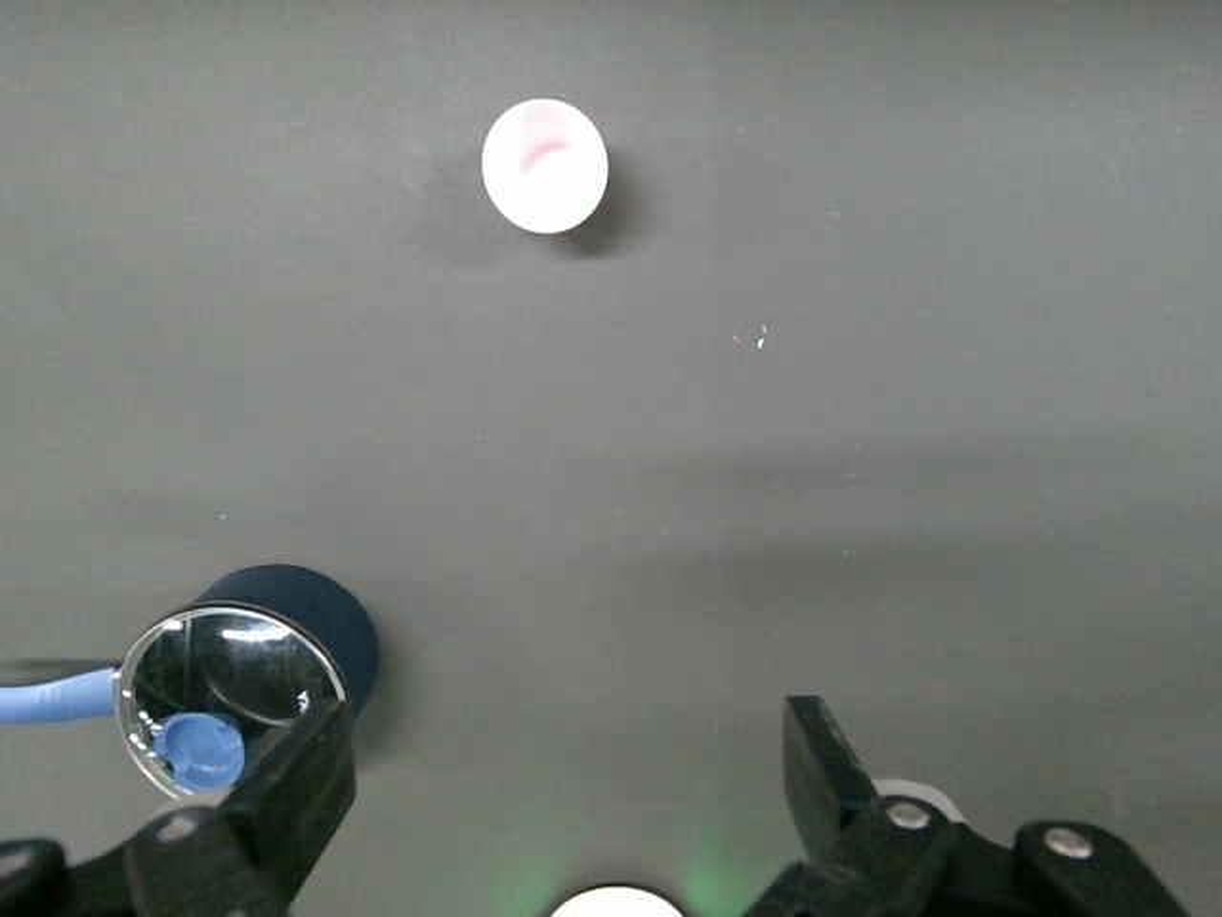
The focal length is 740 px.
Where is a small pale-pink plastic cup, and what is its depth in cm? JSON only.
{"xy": [547, 169], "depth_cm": 51.9}
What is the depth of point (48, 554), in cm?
59.7
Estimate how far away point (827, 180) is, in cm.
52.1
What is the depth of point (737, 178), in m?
0.521
